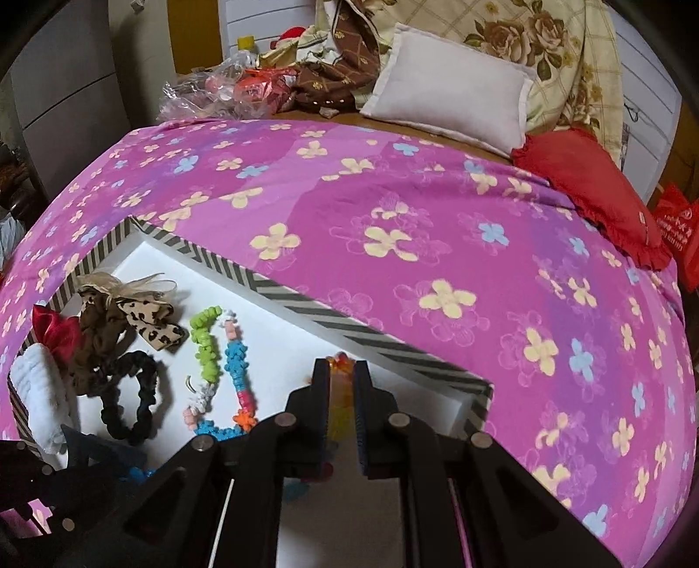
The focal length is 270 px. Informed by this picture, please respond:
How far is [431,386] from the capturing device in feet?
0.46

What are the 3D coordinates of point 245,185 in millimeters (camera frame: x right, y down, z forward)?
(-109, -136, 285)

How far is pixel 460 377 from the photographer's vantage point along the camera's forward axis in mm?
120

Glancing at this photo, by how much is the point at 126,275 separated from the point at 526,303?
14.38 inches

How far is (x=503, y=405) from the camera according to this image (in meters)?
0.14

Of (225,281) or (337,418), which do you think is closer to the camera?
(337,418)

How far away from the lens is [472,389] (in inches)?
4.80

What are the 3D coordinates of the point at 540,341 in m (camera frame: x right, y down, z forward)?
(0.160, 0.033, 0.164)

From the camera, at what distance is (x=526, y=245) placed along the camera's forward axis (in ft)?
0.75

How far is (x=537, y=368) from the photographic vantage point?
15.1 centimetres

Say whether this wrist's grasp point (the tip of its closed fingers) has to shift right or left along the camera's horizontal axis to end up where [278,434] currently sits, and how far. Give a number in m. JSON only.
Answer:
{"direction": "left", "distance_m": 0.018}

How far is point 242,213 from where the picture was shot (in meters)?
0.23

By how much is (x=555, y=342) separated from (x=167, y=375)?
29.1cm

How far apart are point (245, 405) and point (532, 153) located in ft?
2.15

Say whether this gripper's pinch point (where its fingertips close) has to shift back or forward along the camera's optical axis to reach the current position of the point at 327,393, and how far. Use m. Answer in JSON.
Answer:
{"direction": "back", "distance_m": 0.037}

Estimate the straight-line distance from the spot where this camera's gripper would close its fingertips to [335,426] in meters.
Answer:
0.03

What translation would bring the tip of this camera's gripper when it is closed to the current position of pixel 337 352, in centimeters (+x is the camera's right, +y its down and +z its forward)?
(-0.1, -0.4, 3.0)

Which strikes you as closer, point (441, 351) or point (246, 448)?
point (246, 448)

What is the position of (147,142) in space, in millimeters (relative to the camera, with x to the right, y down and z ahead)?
(-460, -381, 444)

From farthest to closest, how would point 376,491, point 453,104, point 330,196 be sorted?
point 453,104 → point 330,196 → point 376,491

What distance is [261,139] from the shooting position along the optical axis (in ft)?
1.25

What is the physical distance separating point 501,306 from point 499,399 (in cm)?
7.7

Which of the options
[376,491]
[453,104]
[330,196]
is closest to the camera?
[376,491]

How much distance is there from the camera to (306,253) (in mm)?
214

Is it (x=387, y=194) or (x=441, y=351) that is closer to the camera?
(x=441, y=351)

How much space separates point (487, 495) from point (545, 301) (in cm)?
21.2

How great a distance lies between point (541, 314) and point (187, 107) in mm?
860
